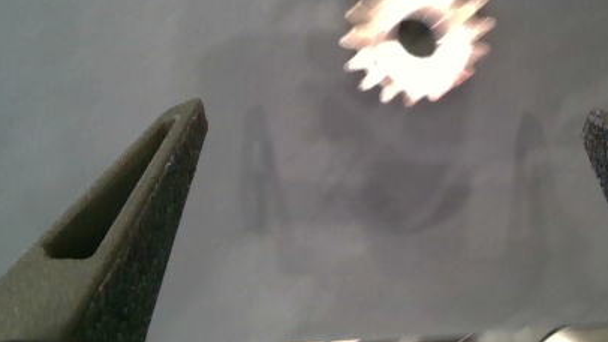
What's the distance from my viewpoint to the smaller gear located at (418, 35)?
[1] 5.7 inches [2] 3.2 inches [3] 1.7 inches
[1] 5.7 inches
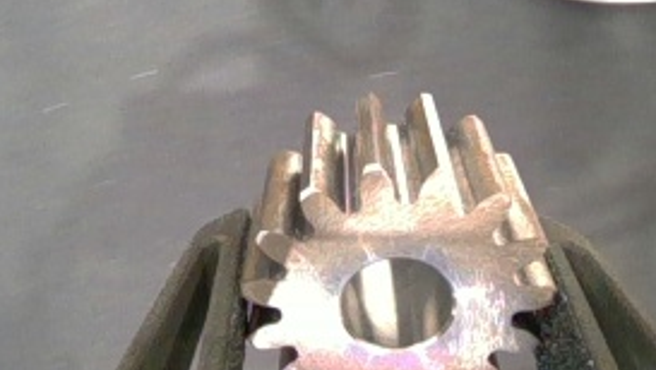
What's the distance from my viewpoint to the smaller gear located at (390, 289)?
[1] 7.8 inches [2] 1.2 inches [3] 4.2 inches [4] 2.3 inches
[3] 4.2 inches
